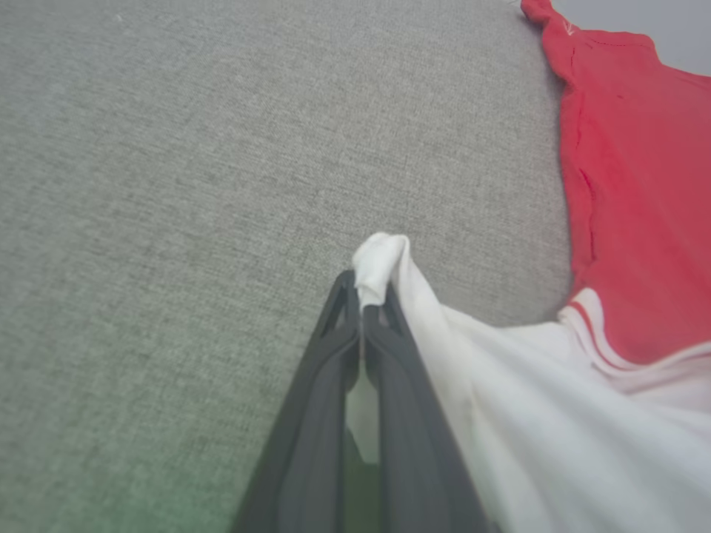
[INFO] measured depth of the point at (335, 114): 14.9 centimeters
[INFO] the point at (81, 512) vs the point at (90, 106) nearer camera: the point at (81, 512)
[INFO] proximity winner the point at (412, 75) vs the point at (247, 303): the point at (247, 303)
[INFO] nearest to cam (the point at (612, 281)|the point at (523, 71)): the point at (612, 281)
